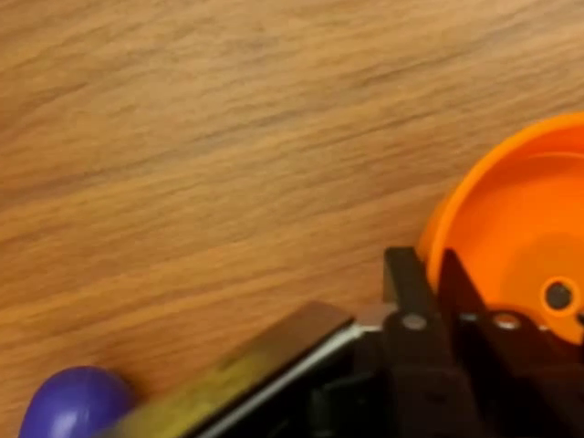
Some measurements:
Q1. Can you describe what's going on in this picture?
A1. A dark gripper reaches in from the bottom of the view, with its fingers at the rim of an orange, round container on a brown wood-grain surface. A smooth, rounded purple object sits in the lower left corner, partly cut off by the edge of the photo.

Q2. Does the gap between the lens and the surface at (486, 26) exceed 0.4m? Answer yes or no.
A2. no

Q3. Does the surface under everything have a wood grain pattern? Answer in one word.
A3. Yes

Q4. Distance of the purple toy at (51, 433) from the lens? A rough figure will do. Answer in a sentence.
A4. Its depth is about 0.19m.

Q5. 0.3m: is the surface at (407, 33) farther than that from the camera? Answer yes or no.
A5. no

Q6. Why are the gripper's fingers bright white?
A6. They aren't white; they're black or very dark.

